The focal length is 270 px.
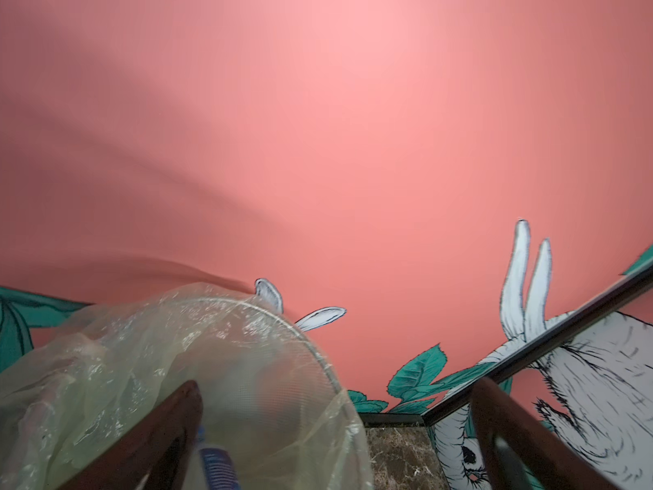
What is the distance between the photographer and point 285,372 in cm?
33.7

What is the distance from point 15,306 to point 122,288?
0.096 meters

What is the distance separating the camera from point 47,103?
7.78 inches

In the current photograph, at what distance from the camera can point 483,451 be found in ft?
0.295

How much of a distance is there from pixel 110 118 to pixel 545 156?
0.480 metres

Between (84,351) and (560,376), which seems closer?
(84,351)

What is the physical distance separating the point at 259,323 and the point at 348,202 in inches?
6.54

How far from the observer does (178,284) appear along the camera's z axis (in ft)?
1.078

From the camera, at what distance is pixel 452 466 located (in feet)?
2.601

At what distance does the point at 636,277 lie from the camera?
593 millimetres

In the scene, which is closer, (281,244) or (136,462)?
(136,462)

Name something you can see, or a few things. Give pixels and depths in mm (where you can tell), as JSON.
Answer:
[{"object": "blurred blue-labelled bottle", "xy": [218, 462]}, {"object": "bin", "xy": [77, 382], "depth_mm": 187}]

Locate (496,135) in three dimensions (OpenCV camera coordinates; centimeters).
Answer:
(20.1, -12.2, 31.6)

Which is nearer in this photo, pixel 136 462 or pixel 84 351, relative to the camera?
pixel 136 462

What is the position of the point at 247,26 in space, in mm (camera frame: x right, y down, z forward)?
(-58, -150, 199)

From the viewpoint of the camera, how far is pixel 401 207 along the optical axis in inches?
13.65

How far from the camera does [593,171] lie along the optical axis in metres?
0.394

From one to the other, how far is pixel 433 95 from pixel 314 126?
124 mm
